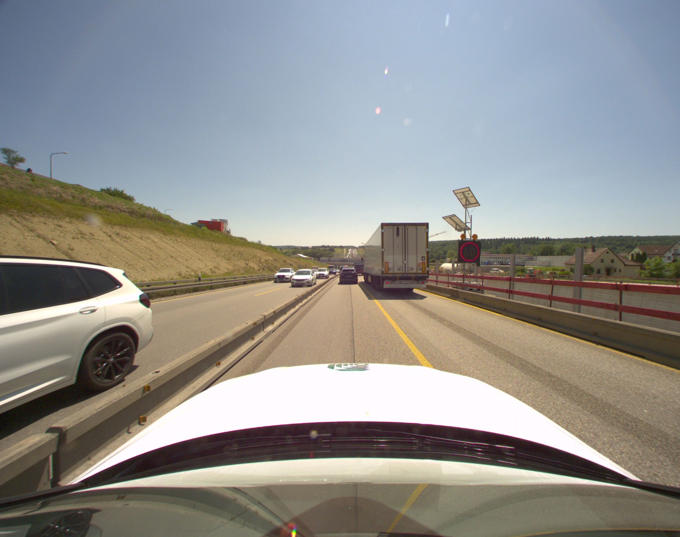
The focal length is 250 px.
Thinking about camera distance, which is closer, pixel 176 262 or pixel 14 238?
pixel 14 238

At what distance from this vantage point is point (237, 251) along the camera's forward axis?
45.6 meters

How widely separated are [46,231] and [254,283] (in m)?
14.5

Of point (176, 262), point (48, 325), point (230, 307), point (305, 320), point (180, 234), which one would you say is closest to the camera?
point (48, 325)

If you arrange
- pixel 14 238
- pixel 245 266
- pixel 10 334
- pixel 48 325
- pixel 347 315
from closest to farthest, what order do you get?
1. pixel 10 334
2. pixel 48 325
3. pixel 347 315
4. pixel 14 238
5. pixel 245 266

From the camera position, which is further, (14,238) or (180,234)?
(180,234)

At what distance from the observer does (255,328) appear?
16.9 ft

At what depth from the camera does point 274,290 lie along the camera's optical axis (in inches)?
721

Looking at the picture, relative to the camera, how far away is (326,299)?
12354mm

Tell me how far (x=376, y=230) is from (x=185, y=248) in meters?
24.5

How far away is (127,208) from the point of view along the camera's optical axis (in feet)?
123

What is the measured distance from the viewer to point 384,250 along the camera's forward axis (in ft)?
43.4

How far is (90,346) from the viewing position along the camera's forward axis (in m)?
3.03

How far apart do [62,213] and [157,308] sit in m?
24.1

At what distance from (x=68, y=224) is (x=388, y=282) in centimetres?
2297

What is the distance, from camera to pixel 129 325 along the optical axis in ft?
11.7

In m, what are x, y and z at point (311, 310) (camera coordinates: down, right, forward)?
(1.56, -1.23, 9.31)

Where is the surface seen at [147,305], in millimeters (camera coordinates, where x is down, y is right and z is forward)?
(578, -3035, 3905)

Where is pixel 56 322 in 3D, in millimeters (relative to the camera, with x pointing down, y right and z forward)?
(572, -3033, 2677)

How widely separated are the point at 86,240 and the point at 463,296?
964 inches

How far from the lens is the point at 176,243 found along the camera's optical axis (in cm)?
2909

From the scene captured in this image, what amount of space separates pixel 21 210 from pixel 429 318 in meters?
25.1

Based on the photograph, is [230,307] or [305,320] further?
[230,307]
